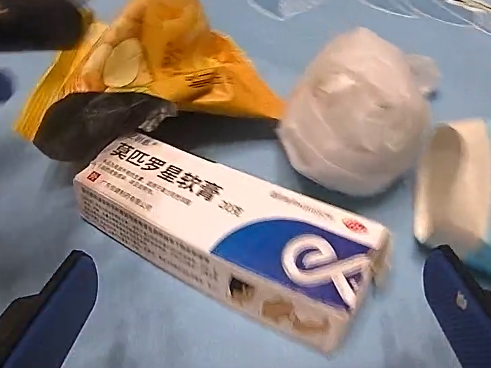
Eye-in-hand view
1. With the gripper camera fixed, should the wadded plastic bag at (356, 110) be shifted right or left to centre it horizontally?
left
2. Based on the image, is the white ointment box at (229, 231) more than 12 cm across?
no
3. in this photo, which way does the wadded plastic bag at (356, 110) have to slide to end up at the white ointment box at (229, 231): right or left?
left
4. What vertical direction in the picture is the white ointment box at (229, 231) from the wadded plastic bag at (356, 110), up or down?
down
